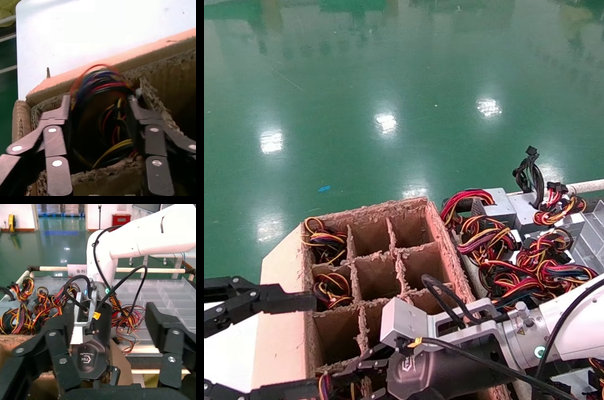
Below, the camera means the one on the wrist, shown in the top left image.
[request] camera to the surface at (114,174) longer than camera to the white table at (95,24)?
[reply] No.
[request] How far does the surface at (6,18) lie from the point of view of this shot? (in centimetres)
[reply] Somewhere near 125.4 centimetres.
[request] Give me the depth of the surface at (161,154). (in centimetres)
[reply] It's roughly 9.6 centimetres from the lens.
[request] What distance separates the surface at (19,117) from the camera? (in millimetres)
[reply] Roughly 165 millimetres from the viewpoint.
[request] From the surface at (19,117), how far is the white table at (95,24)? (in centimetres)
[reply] 56.8 centimetres
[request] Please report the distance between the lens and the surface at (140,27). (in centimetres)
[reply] About 62.4 centimetres.
